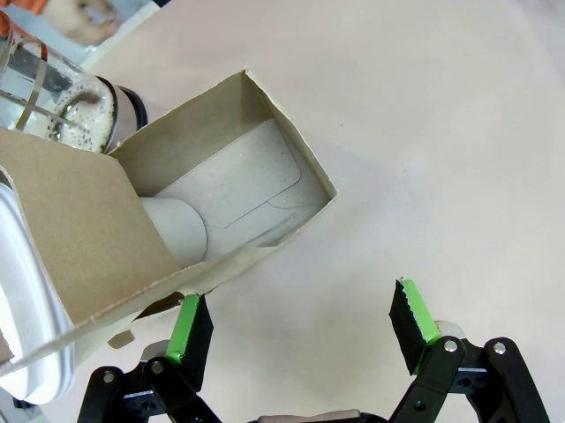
Prompt: What's the distance from my viewpoint to the surface at (197, 85)? I need it in cm. No need to be exact.
Response: 26 cm

Prompt: For the surface at (62, 406) and the surface at (514, 58), which is farther from the camera?
Response: The surface at (62, 406)

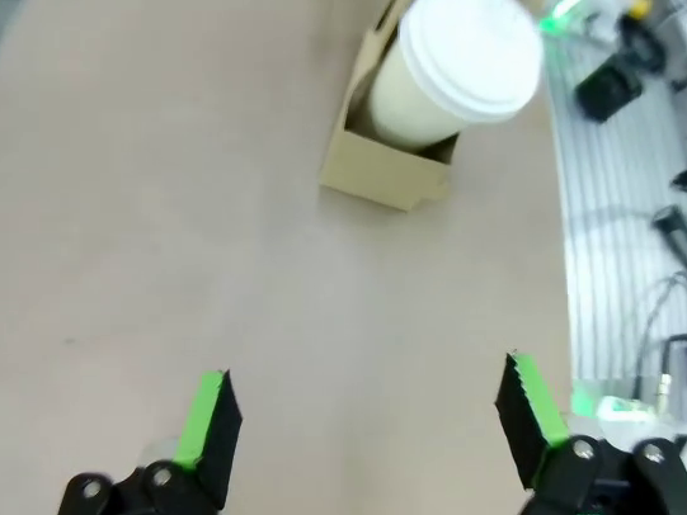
Prompt: What's the distance from my viewpoint to the cup lid seen at (471, 52)? I need it in cm. No need to be exact.
Response: 24 cm

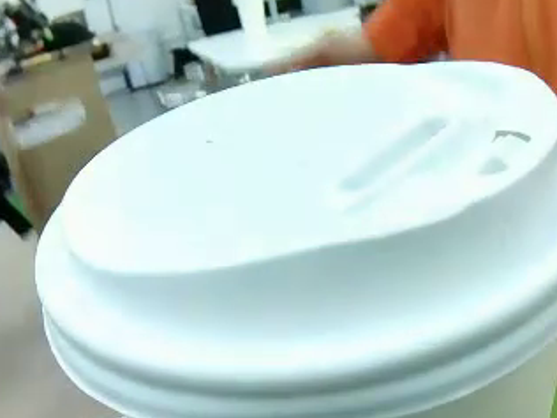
Prompt: What's the distance from my viewpoint to the surface at (489, 334)? I need it in cm. No need to be exact.
Response: 7 cm

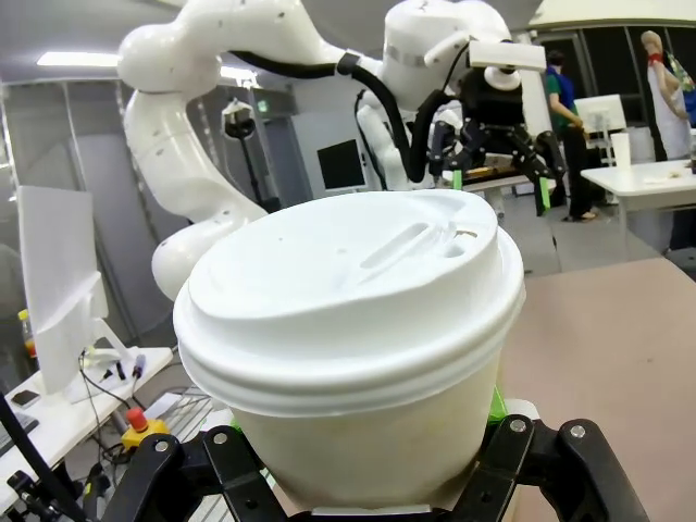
Prompt: What's the distance from my viewpoint to the cup seen at (348, 327)? I need it in cm. No need to be exact.
Response: 7 cm

